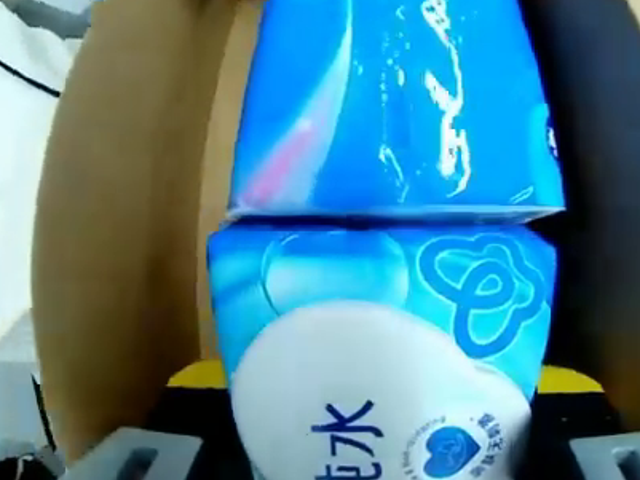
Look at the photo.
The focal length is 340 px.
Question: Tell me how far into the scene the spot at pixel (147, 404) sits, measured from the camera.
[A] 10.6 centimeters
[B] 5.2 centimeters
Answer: A

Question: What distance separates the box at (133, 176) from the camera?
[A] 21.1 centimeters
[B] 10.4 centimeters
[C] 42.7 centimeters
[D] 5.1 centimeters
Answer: B

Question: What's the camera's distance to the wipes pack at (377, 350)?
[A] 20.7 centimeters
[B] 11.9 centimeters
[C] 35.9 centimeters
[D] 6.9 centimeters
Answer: D

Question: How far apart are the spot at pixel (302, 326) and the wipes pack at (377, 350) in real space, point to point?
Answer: 1.7 centimeters.

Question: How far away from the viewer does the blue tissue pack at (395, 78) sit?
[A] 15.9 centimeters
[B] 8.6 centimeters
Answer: B

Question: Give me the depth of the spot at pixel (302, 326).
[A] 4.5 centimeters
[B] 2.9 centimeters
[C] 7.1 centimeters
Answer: C

